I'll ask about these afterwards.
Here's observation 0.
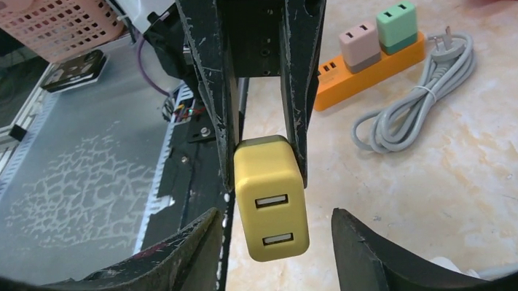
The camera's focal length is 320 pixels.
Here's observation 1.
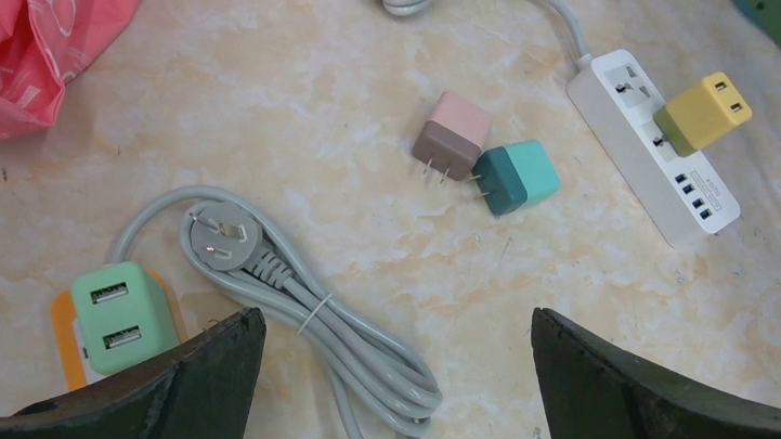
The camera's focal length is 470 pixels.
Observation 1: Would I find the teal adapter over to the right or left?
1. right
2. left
2
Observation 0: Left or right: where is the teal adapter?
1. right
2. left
1
